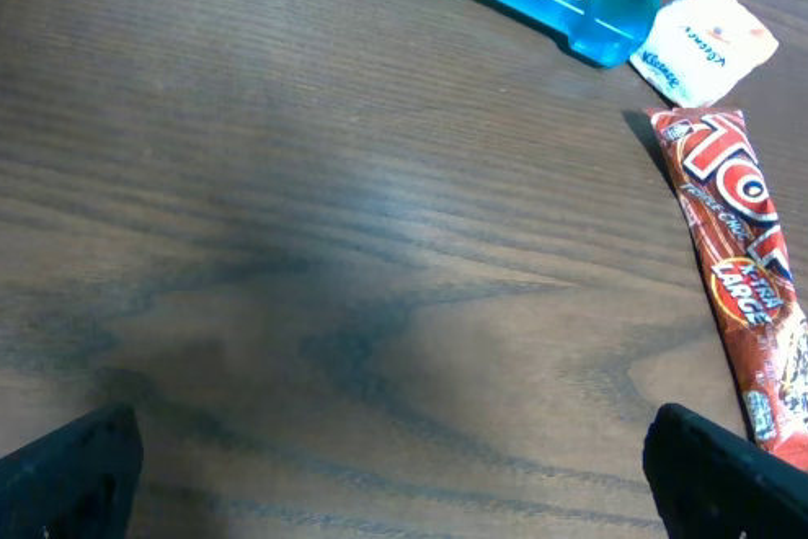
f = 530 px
- Which way is the bar at (753, 278) from the gripper, left or right?
(A) right
(B) left
- (A)
- Forward gap along the tool axis between gripper tips and the bar at (753, 278)?
(A) 8 cm
(B) 13 cm
(C) 22 cm
- (B)
